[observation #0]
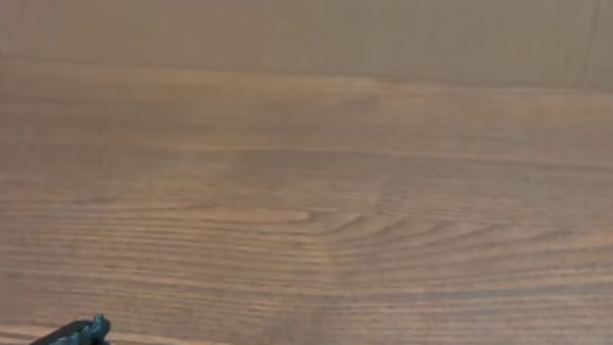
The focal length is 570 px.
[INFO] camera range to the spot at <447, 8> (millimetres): 565
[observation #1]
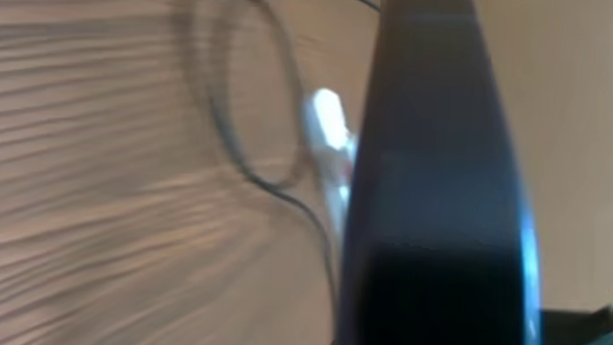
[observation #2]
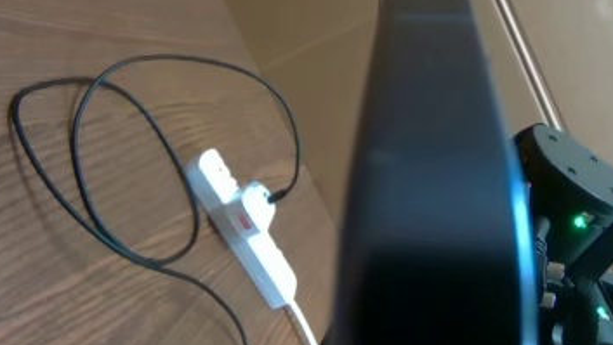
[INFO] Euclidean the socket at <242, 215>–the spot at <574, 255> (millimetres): 439
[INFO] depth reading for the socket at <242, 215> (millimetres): 649
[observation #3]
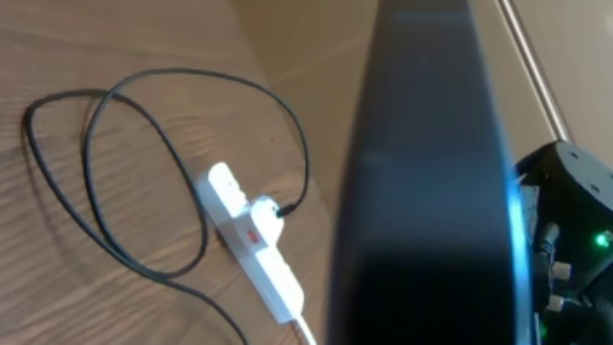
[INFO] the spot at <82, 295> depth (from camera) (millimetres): 443
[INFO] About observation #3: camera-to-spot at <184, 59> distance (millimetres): 770
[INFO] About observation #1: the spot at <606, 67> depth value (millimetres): 862
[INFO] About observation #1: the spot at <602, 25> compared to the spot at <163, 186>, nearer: spot at <163, 186>
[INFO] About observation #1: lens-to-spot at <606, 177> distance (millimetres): 888
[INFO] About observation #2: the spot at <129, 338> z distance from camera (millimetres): 469
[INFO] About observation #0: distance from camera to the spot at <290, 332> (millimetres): 320
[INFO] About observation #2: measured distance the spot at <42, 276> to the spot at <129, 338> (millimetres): 87
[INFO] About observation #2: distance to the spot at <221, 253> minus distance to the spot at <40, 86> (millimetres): 147
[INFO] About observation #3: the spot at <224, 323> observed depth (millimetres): 593
